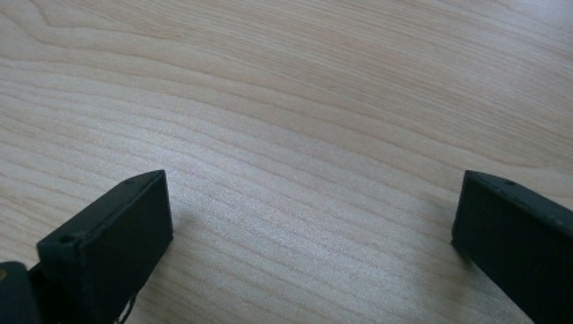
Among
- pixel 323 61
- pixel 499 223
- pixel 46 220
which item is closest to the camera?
pixel 499 223

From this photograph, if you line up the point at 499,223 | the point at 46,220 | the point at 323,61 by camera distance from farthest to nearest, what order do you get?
1. the point at 323,61
2. the point at 46,220
3. the point at 499,223

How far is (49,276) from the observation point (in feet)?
0.170

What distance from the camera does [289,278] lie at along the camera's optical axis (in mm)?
91

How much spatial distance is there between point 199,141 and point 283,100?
1.47 inches

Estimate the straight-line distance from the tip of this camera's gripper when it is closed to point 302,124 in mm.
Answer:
21

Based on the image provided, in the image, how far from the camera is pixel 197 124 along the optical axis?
116 millimetres

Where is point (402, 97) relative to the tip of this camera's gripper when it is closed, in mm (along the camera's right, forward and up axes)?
(39, 9, 33)

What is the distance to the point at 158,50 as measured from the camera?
0.134 m

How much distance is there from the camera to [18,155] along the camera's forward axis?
0.361ft

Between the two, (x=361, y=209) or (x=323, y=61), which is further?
(x=323, y=61)

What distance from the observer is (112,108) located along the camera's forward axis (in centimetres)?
12.0

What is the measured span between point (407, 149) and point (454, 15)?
0.085 m

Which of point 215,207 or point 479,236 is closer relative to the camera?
point 479,236

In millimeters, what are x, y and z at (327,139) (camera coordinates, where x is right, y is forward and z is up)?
(16, 113, 8)

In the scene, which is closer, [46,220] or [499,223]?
[499,223]

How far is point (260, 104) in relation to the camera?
0.120 m

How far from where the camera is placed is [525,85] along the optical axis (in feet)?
0.408

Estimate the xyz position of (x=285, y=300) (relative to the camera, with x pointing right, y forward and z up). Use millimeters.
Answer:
(0, 88, -42)

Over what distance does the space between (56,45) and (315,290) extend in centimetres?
15.7

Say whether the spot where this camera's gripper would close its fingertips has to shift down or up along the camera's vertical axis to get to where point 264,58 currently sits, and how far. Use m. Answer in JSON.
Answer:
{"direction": "up", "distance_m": 0.053}

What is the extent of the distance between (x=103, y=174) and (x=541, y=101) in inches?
6.90

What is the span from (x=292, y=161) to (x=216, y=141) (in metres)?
0.030

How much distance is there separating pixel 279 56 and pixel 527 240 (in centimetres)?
11.0

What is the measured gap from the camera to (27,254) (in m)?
0.094

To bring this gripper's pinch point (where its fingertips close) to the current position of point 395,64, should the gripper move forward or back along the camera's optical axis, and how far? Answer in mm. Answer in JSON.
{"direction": "forward", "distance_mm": 18}

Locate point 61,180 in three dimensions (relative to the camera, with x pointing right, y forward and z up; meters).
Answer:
(-0.081, 0.106, -0.007)
